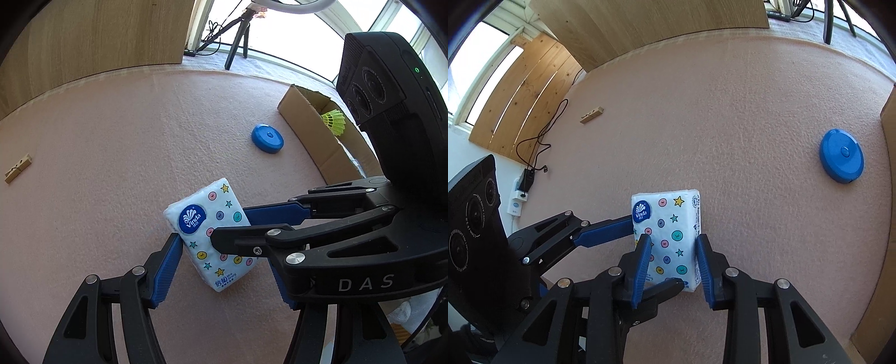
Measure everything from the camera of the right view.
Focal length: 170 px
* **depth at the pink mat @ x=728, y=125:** 0.159 metres.
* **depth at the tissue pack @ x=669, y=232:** 0.115 metres.
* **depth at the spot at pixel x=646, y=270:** 0.093 metres.
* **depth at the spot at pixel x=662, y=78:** 0.225 metres.
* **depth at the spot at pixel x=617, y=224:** 0.135 metres.
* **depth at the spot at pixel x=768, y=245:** 0.118 metres.
